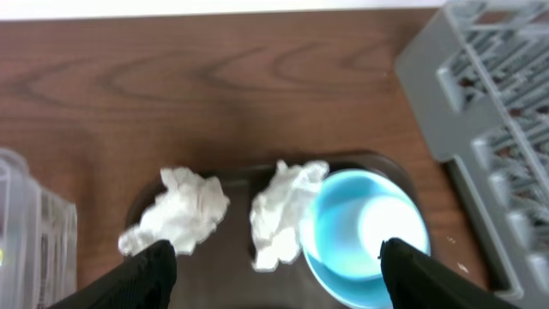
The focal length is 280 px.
> If something struck the tissue near (182, 215) on its left as seen in the photo, would the tissue near (182, 215) move toward the edge or the middle of the frame?
The middle.
> Taking x to grow rightward, would the offset dx = x_object - x_centre for the bowl near (364, 232) be negative or positive?
Positive.
> A hand reaching in from which edge of the photo is less likely to knock the bowl near (364, 232), right or left?
Left.
